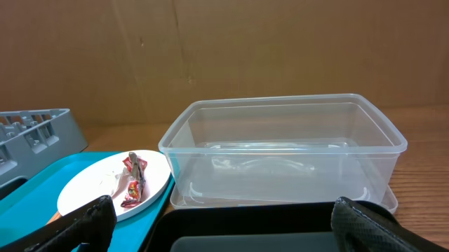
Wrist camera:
the round white plate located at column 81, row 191 along-axis offset from the gripper tips (inches) ... 9.4
the round white plate L/R of the jaws ... left
